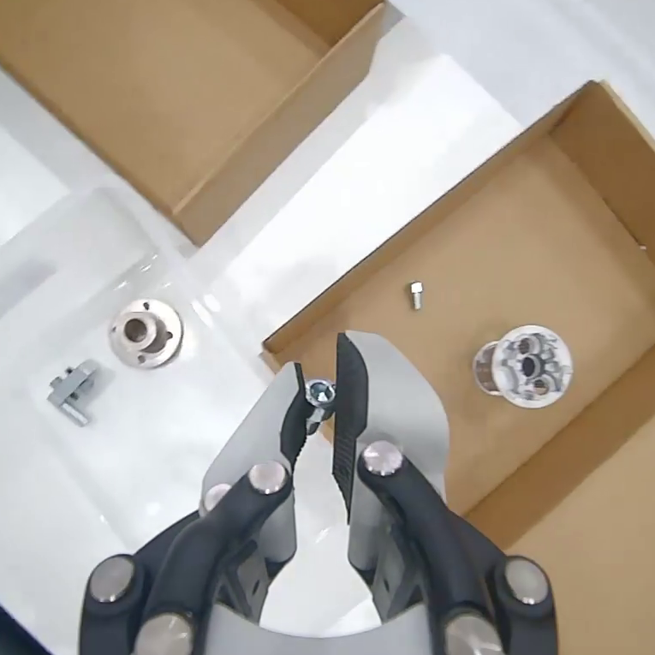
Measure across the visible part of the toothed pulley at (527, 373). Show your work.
Physical size ≈ 5.7 cm
Endpoints: (505, 334), (546, 406)
Size in the image = √((546 − 505)² + (406 − 334)²) = 83 px
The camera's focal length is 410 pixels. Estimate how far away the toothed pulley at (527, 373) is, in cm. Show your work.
Depth = focal length × physical size ÷ size in the image = 410 × 5.7 ÷ 83 = 28.2 cm
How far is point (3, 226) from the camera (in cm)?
32.5
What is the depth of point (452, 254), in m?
0.344
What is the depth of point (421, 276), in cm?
34.3
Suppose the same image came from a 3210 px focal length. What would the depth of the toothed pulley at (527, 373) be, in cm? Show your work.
Depth = focal length × physical size ÷ size in the image = 3210 × 5.7 ÷ 83 = 220.4 cm
